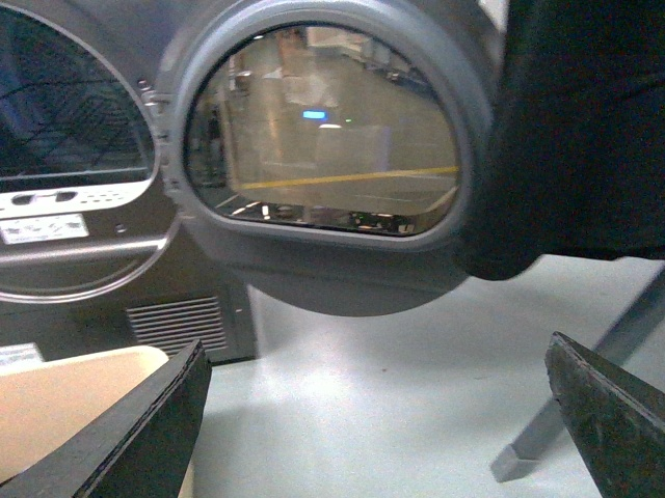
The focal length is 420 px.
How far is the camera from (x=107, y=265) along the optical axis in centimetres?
66.1

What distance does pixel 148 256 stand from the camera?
669 millimetres

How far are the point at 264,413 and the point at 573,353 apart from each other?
2.346 ft

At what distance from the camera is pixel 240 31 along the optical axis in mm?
393

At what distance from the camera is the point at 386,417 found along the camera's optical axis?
72.2 cm

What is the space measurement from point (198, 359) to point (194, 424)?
1.4 centimetres

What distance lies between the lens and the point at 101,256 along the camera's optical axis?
0.651 metres

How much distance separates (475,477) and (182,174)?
59.8 cm

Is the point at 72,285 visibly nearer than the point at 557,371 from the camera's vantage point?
No

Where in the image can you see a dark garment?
[583, 125]

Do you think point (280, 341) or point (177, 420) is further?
point (280, 341)

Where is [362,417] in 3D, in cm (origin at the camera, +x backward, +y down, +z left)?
(-72.5, 28.8, -5.1)

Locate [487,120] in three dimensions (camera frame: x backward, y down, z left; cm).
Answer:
(-37.7, -12.2, -14.2)

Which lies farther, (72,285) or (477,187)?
(72,285)

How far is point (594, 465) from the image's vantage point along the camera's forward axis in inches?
3.26

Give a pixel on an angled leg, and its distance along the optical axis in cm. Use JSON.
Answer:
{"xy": [583, 399], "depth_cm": 8.4}

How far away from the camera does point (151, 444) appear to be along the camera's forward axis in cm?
7.3

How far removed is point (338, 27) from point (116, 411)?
0.395 metres

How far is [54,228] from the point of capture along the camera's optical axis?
643 millimetres
